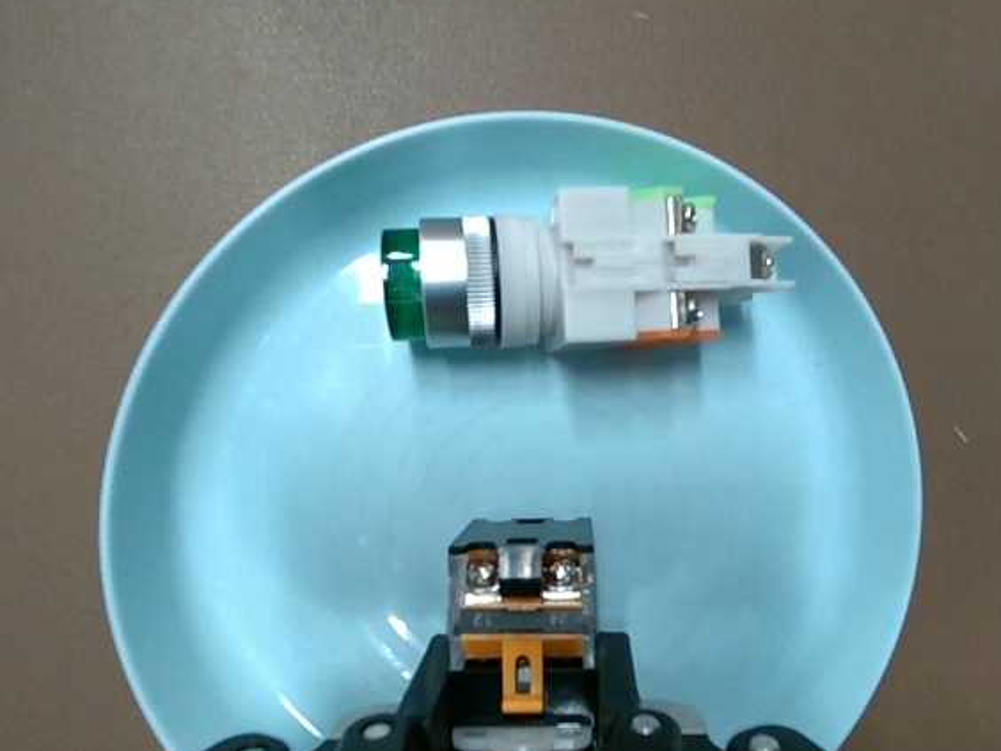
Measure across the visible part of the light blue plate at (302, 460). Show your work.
Physical span: about 17.8 cm
Edges: (112, 440), (912, 427)
Span in pixels = sqrt((912 - 112)^2 + (440 - 427)^2) = 800 px
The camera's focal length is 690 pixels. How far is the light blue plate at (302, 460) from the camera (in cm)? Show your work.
Distance from the camera = focal length * physical span / span in pixels = 690 * 17.8 / 800 = 15.4 cm
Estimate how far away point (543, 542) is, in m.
0.145
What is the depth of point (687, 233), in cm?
13.8
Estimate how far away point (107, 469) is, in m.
0.138
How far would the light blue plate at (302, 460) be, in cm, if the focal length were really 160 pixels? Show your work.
Distance from the camera = focal length * physical span / span in pixels = 160 * 17.8 / 800 = 3.6 cm
